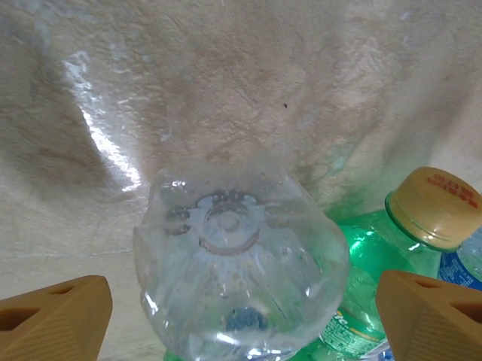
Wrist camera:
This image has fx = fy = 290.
The gripper is lined up with the yellow cap at pixel [433, 207] once it moves 7.1 cm right and 1.5 cm up.
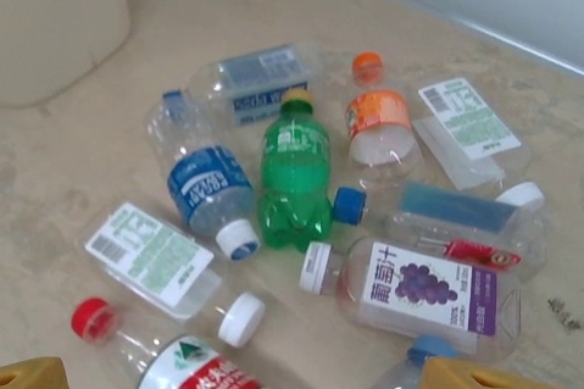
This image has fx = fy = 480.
The gripper is lined up with the bin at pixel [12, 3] once it moves 21.0 cm left and 4.3 cm up.
